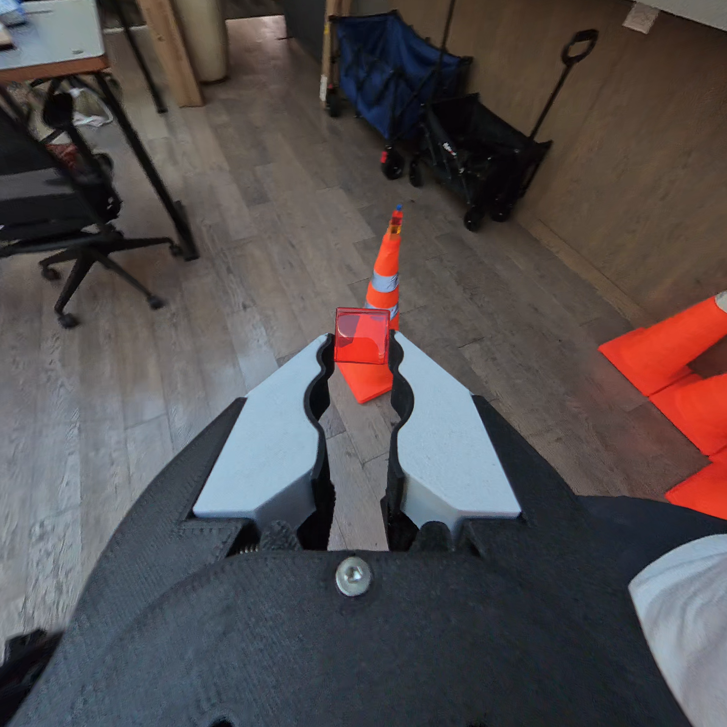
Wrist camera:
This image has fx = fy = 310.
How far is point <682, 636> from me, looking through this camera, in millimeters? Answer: 289 millimeters
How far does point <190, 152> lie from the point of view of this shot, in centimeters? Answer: 232.5 centimeters
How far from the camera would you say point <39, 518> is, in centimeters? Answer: 109.5 centimeters
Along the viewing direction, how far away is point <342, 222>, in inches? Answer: 77.3 inches
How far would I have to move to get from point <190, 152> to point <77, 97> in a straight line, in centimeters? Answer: 111.7 centimeters
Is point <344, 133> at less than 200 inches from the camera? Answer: Yes
